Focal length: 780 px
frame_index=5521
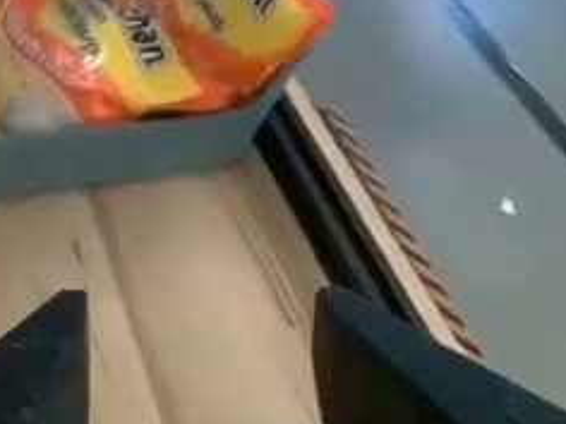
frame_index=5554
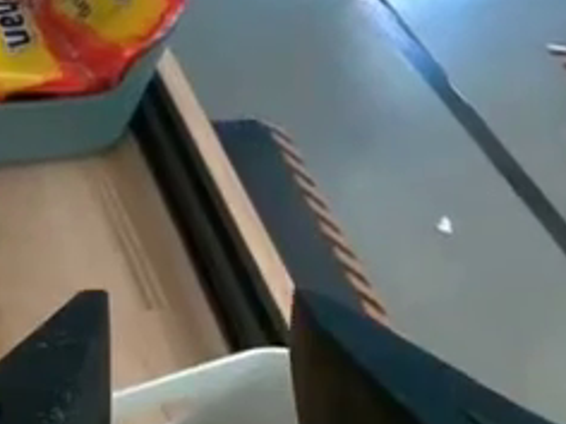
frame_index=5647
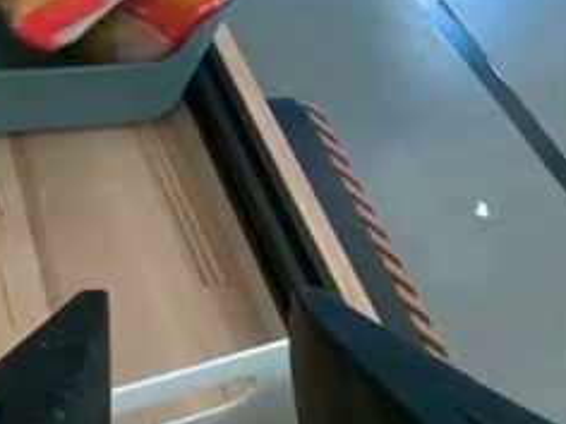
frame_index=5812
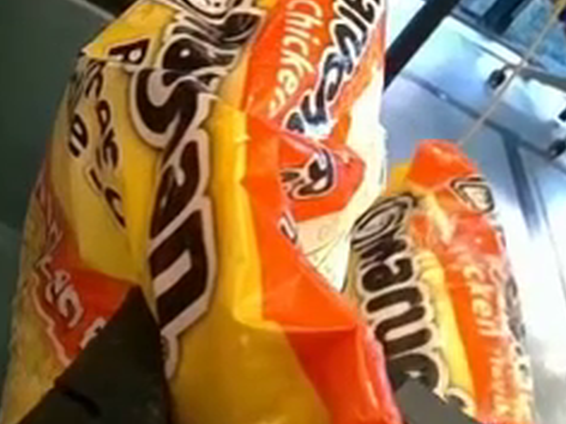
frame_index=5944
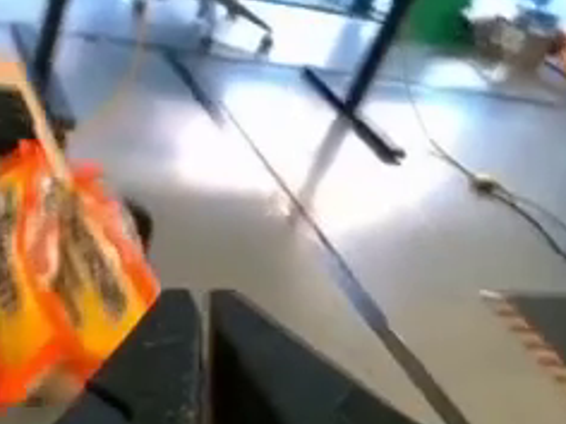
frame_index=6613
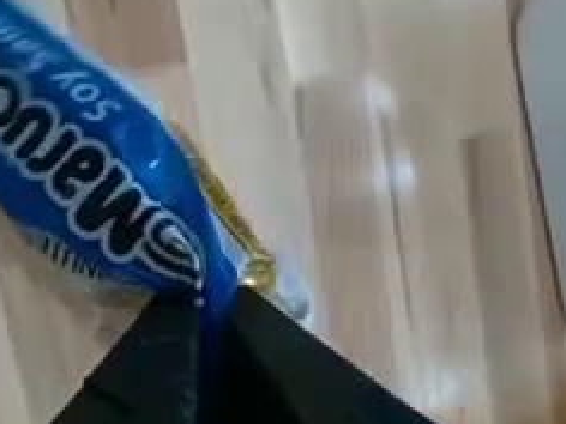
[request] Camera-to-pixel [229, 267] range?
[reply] 0.101 meters
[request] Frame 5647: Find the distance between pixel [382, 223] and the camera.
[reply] 1.620 meters
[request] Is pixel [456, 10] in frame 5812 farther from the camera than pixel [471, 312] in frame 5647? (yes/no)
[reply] yes
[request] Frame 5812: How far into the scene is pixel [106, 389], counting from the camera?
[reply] 0.072 meters
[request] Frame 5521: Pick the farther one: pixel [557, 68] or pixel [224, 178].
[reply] pixel [557, 68]
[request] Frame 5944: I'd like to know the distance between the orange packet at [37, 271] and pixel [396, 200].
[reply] 2.578 meters
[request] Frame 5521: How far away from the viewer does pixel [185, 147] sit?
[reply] 0.355 meters
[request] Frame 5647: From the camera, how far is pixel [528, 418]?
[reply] 0.075 meters
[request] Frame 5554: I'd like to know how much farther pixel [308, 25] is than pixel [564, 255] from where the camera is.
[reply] 0.294 meters
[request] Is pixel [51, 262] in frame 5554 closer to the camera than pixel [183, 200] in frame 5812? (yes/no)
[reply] no
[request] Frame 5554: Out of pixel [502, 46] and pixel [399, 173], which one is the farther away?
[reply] pixel [502, 46]
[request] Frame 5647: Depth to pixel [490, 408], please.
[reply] 0.076 meters
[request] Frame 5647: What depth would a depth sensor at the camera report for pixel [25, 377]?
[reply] 0.073 meters
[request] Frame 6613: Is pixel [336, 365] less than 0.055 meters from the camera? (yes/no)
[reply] no
